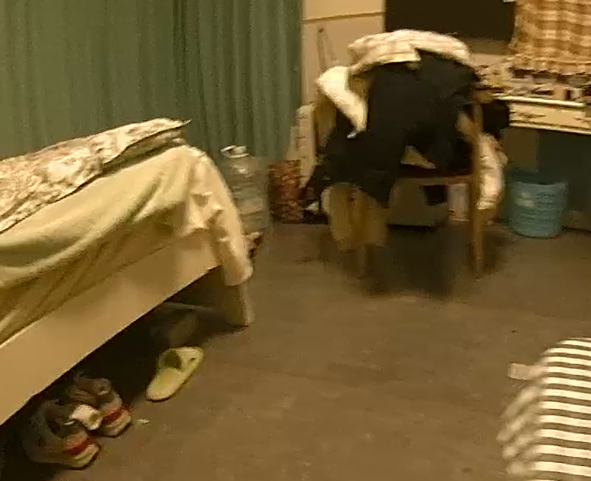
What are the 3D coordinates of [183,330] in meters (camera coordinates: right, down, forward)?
(-0.367, 0.273, 1.617)

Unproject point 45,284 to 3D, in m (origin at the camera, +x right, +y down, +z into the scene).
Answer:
(-0.537, 0.060, 0.996)

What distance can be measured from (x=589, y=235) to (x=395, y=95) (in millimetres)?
1457

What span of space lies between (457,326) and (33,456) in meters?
1.301

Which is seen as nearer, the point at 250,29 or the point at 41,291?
the point at 41,291

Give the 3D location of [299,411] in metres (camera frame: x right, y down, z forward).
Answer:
(0.003, 0.414, 1.202)

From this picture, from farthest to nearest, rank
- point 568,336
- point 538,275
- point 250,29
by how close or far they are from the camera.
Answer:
point 250,29, point 538,275, point 568,336

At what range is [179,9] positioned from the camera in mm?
3329

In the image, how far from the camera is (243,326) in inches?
66.38

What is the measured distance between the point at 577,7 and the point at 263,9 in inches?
73.92

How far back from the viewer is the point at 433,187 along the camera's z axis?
89.77 inches

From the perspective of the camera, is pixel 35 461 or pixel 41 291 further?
pixel 35 461

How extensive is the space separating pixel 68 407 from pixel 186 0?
9.956ft

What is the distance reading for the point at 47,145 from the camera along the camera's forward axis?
2607 millimetres

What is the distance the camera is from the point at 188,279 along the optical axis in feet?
4.697

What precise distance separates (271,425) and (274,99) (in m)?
2.455

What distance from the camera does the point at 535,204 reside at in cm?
224.1

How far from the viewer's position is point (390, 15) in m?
2.582

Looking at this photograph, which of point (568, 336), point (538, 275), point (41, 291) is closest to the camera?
point (41, 291)

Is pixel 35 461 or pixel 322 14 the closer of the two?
pixel 35 461

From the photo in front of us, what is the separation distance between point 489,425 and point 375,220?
1041 mm

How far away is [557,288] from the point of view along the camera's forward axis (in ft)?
5.710

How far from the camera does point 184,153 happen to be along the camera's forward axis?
1.339 metres
